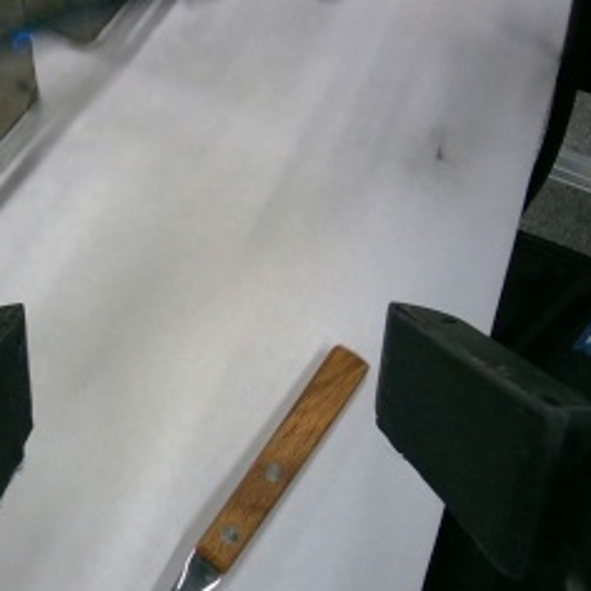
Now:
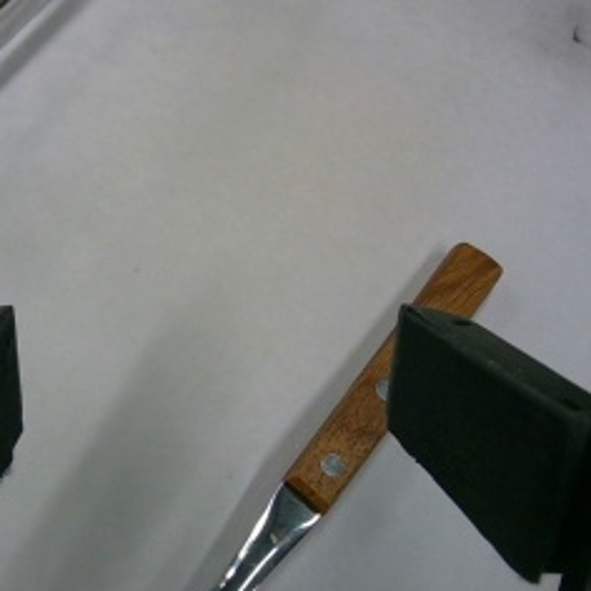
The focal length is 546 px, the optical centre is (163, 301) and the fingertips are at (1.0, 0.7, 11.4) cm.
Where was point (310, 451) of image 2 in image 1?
[215, 523]
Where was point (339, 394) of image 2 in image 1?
[242, 475]
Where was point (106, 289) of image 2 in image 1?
[61, 400]
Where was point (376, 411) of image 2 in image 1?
[265, 490]
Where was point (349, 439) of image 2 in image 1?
[243, 513]
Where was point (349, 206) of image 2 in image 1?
[251, 318]
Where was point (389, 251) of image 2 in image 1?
[283, 354]
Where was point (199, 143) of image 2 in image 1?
[132, 274]
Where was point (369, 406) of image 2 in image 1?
[259, 487]
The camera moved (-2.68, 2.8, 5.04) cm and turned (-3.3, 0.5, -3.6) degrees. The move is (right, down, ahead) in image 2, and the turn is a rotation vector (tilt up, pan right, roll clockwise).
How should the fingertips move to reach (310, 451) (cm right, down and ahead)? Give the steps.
In image 1: (215, 523)
Lens distortion: small
With the camera's turn undone = (215, 523) rotated by (3.3, -0.5, 3.6) degrees = (196, 490)
Parallax in x = 196 - 310 = -114 px
Pixels from centre = 196 - 163 = 33 px
Depth = (focal length * move right - pixels from centre * move ahead) / parallax = (546 * (-2.68) - 33 * 5.04) / (-114) = (-1463.28 - 166.32) / (-114) = -1629.6 / (-114) = 14.3 cm
Right of the camera = (x - centre x) * depth / focal length = (310 - 163) * 14.3 / 546 = 3.8 cm
Down from the camera = (y - centre y) * depth / focal length = (451 - 301) * 14.3 / 546 = 3.9 cm
Offset = (right, down, depth) - fingertips = (3.8, 3.9, 14.3) - (1.0, 0.7, 11.4) = (2.8, 3.2, 2.9) cm
Between the fingers? no
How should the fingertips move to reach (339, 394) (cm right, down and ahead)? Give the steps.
In image 1: (242, 475)
Lens distortion: small
With the camera's turn undone = (242, 475) rotated by (3.3, -0.5, 3.6) degrees = (226, 445)
Parallax in x = 226 - 339 = -113 px
Pixels from centre = 226 - 163 = 63 px
Depth = (focal length * move right - pixels from centre * move ahead) / parallax = (546 * (-2.68) - 63 * 5.04) / (-113) = (-1463.28 - 317.52) / (-113) = -1780.8 / (-113) = 15.8 cm
Right of the camera = (x - centre x) * depth / focal length = (339 - 163) * 15.8 / 546 = 5.1 cm
Down from the camera = (y - centre y) * depth / focal length = (394 - 301) * 15.8 / 546 = 2.7 cm
Offset = (right, down, depth) - fingertips = (5.1, 2.7, 15.8) - (1.0, 0.7, 11.4) = (4.1, 2.0, 4.4) cm
Between the fingers? no
